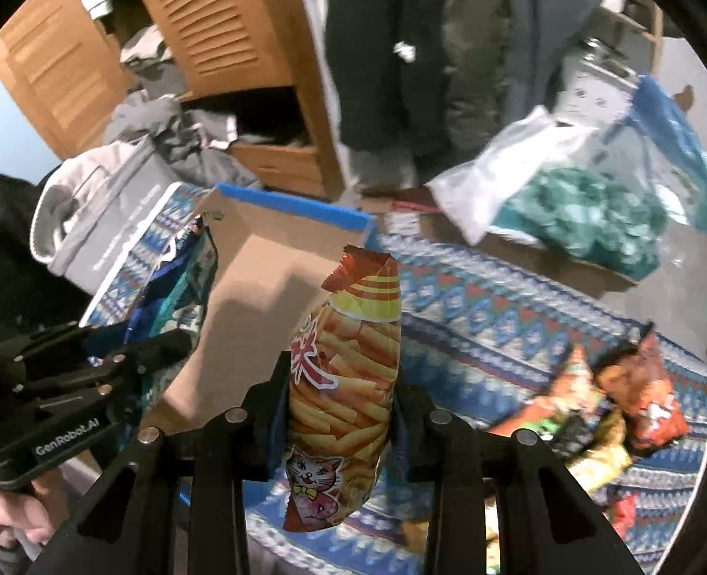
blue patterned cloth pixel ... (516, 323)
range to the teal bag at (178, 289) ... 5.0 inches
